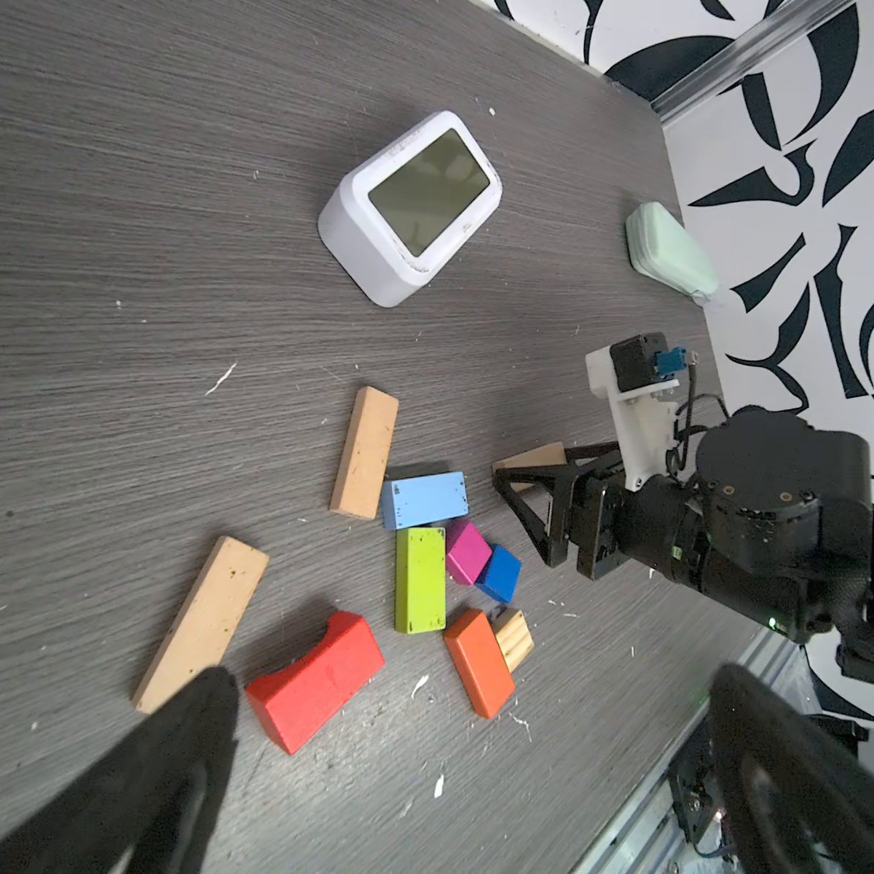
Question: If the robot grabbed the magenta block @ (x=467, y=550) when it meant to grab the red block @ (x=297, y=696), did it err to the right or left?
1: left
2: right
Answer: 2

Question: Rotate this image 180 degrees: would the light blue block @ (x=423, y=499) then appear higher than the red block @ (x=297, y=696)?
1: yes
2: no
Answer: 2

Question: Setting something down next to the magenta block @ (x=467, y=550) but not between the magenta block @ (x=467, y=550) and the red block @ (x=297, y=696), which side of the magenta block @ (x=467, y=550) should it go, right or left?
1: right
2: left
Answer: 1

